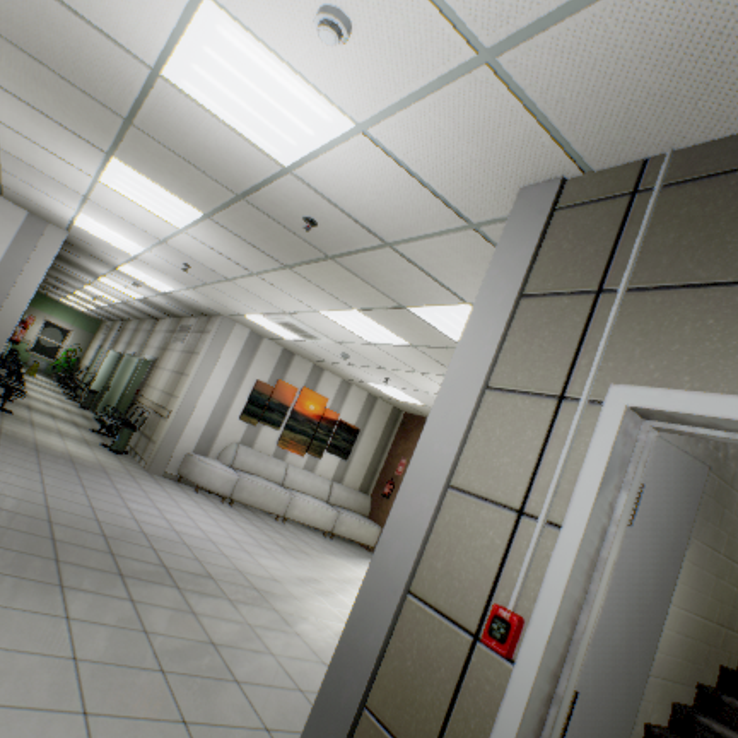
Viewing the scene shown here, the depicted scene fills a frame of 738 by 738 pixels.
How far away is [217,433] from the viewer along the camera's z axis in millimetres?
10958

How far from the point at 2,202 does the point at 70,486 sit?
511 cm

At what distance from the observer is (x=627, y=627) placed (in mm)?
2032

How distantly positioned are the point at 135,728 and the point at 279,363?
9202 millimetres

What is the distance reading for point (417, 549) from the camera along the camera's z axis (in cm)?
246

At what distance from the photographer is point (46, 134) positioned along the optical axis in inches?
208

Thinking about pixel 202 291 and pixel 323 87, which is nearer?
pixel 323 87

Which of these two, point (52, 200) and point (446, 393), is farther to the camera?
point (52, 200)

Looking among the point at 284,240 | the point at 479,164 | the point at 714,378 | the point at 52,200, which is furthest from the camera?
the point at 52,200

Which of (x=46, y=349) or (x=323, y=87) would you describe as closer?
(x=323, y=87)

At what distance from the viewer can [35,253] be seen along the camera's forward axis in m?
9.09

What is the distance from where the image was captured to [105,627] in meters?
3.46

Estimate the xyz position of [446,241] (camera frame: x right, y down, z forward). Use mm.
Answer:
(573, -931, 4014)

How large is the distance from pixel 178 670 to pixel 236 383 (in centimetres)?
809

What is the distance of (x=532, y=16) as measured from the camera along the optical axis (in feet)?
6.68

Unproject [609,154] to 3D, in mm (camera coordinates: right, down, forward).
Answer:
(1116, -993, 2533)

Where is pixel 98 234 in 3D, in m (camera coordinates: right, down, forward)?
(-4.19, -2.07, 8.55)

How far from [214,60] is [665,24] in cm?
232

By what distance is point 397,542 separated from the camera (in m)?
2.58

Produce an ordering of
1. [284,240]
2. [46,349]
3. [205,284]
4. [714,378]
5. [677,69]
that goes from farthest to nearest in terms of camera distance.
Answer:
[46,349] > [205,284] > [284,240] > [677,69] > [714,378]

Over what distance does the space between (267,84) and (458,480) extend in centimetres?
241

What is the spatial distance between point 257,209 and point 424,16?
297 centimetres

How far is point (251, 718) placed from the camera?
3110 millimetres
